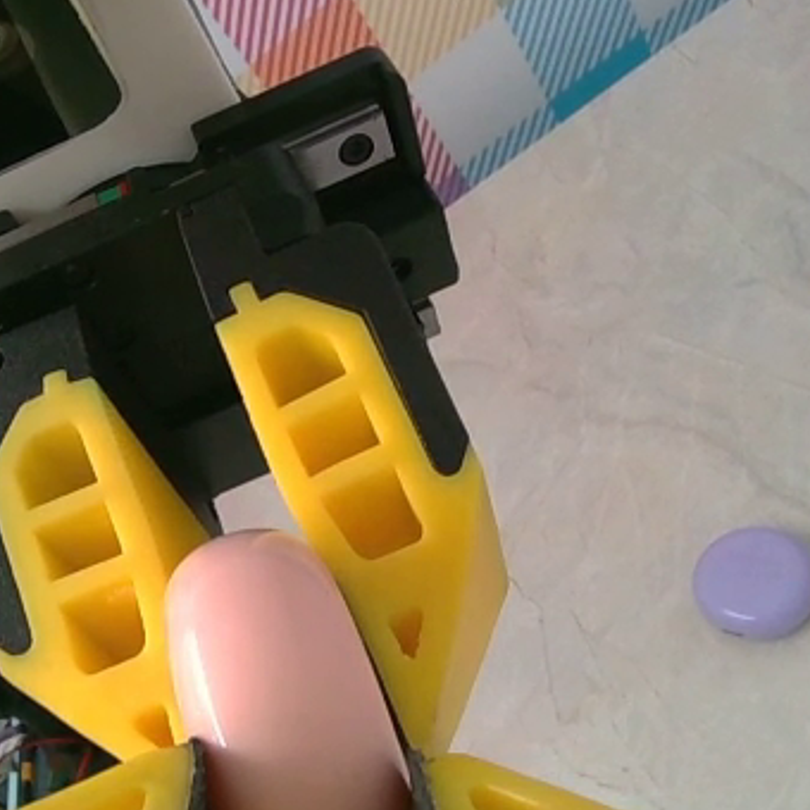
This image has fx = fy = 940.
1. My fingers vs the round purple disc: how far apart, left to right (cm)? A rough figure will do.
right by 19 centimetres
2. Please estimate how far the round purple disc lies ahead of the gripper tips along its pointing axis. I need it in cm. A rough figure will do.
25 centimetres
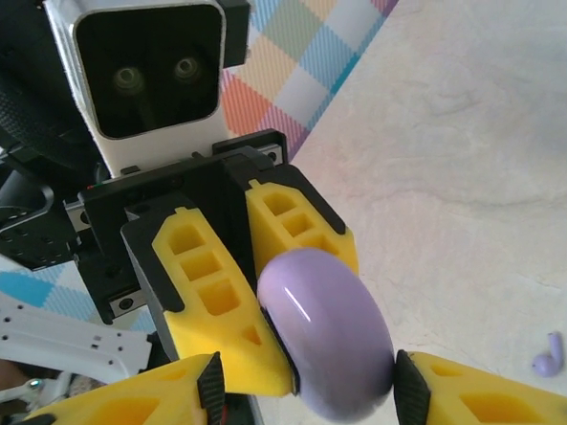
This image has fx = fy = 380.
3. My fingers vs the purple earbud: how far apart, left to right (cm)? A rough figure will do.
right by 17 centimetres
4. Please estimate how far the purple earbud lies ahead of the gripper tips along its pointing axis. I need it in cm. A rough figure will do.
13 centimetres
